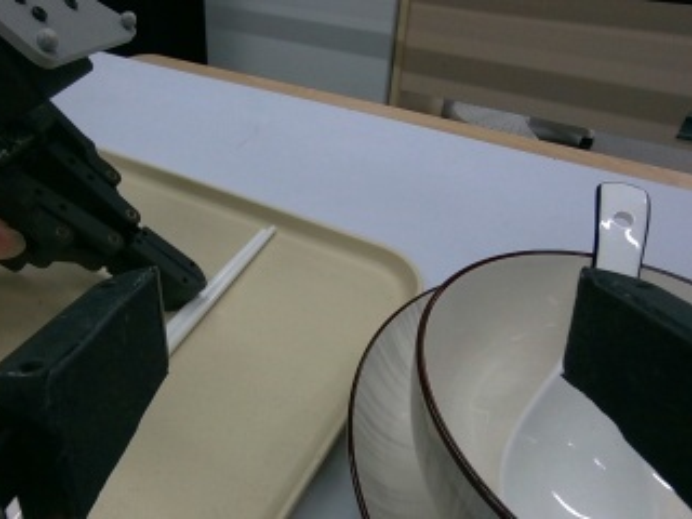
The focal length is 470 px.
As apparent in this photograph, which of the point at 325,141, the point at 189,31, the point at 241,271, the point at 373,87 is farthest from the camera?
the point at 373,87

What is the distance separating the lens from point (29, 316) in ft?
0.71

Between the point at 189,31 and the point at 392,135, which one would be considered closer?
the point at 392,135

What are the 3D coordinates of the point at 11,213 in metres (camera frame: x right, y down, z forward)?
(-0.124, -0.017, 0.168)

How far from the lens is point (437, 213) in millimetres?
321

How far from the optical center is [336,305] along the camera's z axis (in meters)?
0.24

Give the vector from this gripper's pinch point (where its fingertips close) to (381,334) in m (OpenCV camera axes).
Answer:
(0.010, 0.023, 0.072)

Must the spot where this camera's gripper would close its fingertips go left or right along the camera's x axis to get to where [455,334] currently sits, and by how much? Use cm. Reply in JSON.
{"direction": "right", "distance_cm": 3.1}

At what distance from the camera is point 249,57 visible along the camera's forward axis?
1.54m

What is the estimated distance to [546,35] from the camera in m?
1.21

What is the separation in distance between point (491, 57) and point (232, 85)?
998 millimetres

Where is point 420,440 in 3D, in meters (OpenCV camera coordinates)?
(0.019, 0.046, 0.120)

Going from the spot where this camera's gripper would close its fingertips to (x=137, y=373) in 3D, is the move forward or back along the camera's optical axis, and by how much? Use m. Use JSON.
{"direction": "back", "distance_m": 0.037}

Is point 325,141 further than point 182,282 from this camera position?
Yes

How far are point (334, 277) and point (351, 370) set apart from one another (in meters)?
0.07

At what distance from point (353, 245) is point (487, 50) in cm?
122.5

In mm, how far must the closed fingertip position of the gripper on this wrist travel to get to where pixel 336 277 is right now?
143

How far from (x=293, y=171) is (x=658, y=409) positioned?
1.016 ft

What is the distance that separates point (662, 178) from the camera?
1.426 feet

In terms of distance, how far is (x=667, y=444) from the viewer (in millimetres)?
76

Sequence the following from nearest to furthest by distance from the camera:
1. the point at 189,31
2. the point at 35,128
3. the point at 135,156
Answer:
the point at 35,128 < the point at 135,156 < the point at 189,31

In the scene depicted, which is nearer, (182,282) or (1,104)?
(1,104)

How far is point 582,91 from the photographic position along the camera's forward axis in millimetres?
1230

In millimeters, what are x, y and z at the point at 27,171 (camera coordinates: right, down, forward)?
(-138, -38, 195)

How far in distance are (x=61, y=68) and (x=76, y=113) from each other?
0.31 meters

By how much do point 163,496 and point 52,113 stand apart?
163 millimetres

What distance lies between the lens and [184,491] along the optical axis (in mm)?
155
